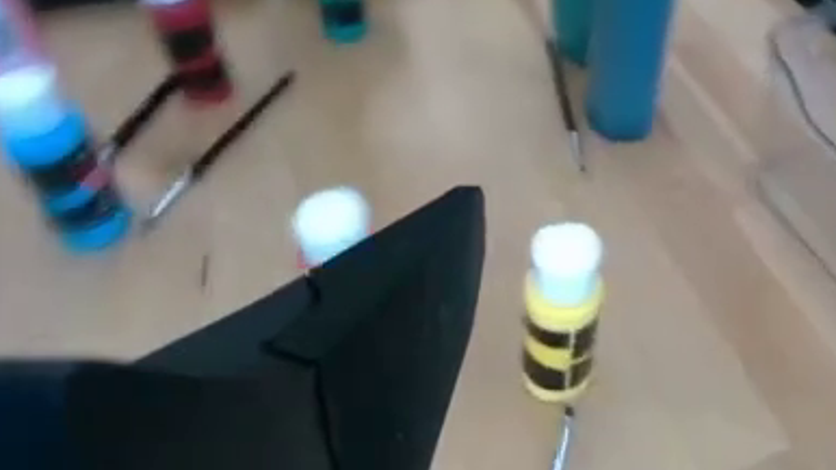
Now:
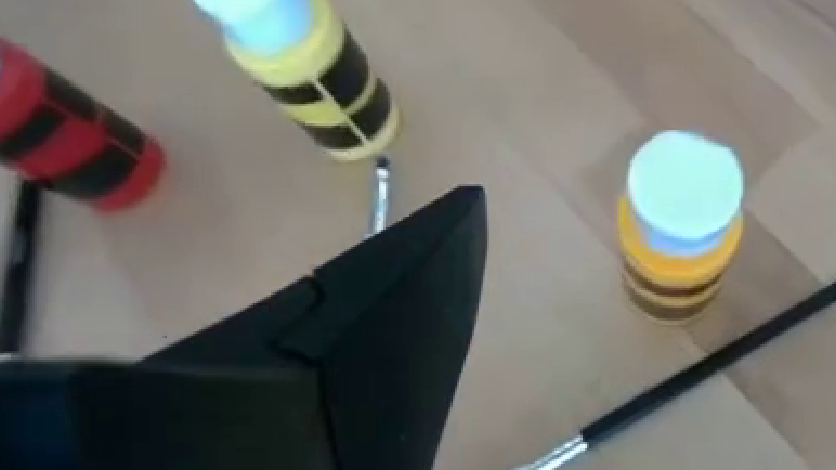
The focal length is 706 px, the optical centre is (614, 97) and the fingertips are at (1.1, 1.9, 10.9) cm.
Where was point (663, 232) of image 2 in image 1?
out of view
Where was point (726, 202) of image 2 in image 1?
out of view
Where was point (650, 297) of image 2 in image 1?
out of view
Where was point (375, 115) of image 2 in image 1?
[582, 371]
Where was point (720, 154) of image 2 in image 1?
out of view
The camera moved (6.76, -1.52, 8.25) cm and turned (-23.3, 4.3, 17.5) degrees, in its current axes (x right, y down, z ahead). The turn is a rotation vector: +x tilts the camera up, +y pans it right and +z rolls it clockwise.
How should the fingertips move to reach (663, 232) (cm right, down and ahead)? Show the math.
In image 1: out of view, so can't triangulate
Depth by eye ≈ 15.9 cm
Right of the camera = (x - centre x) × depth / focal length = (663 - 614) × 15.9 / 706 = 1.1 cm
Down from the camera = (y - centre y) × depth / focal length = (232 - 97) × 15.9 / 706 = 3.0 cm
Offset = (right, down, depth) - fingertips = (1.1, 3.0, 15.9) - (1.1, 1.9, 10.9) = (0.0, 1.1, 5.0) cm
Between the fingers? no
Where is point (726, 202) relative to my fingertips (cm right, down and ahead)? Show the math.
In image 1: out of view, so can't triangulate
Depth by eye ≈ 16.0 cm
Right of the camera = (x - centre x) × depth / focal length = (726 - 614) × 16.0 / 706 = 2.5 cm
Down from the camera = (y - centre y) × depth / focal length = (202 - 97) × 16.0 / 706 = 2.4 cm
Offset = (right, down, depth) - fingertips = (2.5, 2.4, 16.0) - (1.1, 1.9, 10.9) = (1.4, 0.5, 5.1) cm
Between the fingers? no
